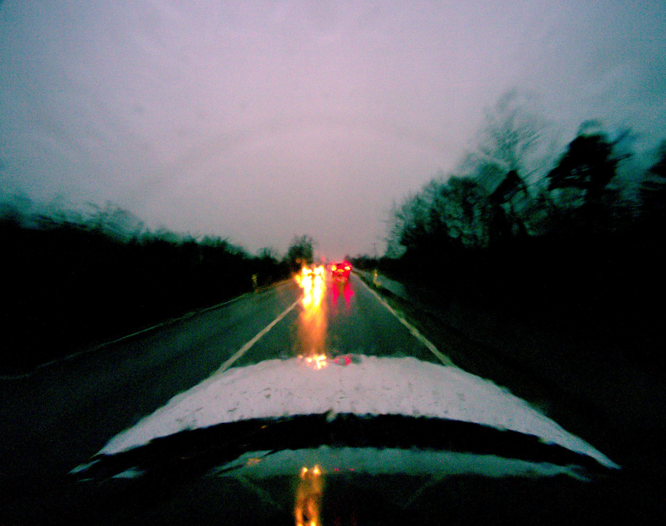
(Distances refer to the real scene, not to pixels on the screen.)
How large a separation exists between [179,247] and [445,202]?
35796mm

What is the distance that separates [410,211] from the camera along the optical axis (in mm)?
30978

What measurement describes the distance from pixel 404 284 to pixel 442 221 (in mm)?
7812

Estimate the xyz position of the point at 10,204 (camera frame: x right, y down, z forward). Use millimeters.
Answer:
(-20973, -3599, 15958)

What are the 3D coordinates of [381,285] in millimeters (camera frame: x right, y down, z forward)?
(2952, 1621, 16942)

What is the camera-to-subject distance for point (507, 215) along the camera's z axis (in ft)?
56.8

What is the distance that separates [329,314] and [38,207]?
81.8 ft

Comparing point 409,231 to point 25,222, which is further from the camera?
point 409,231

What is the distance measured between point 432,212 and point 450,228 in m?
2.57

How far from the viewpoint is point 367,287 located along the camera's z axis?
15.5 meters

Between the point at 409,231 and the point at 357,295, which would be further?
the point at 409,231

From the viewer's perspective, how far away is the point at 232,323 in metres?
6.77

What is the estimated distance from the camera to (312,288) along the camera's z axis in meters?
15.4

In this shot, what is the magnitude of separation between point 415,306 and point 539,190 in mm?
11978

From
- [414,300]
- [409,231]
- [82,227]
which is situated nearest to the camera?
[414,300]

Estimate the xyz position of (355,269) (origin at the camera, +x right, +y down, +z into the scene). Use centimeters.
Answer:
(152, 63, 2089)

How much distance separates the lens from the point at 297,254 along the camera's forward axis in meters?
50.3

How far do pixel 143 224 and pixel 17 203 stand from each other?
10.8 m

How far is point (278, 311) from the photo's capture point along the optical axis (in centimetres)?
764

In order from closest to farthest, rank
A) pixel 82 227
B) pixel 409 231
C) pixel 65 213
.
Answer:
1. pixel 65 213
2. pixel 82 227
3. pixel 409 231

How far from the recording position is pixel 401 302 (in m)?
10.3

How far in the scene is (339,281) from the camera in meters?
21.0
